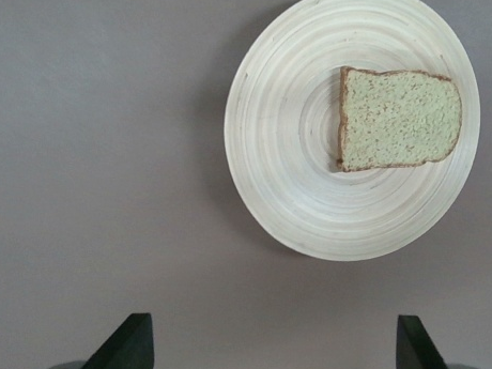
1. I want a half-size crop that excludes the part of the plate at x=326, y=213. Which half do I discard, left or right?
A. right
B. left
A
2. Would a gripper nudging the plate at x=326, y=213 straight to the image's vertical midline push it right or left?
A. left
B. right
A
